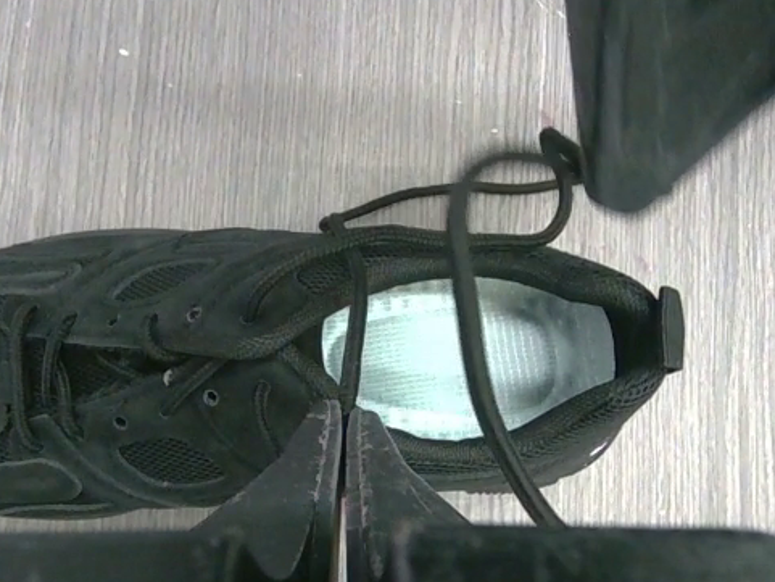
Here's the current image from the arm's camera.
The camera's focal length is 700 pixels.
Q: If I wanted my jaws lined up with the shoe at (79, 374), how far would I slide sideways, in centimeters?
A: Left 7.5 centimeters
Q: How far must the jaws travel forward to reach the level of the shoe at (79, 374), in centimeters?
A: 3.8 centimeters
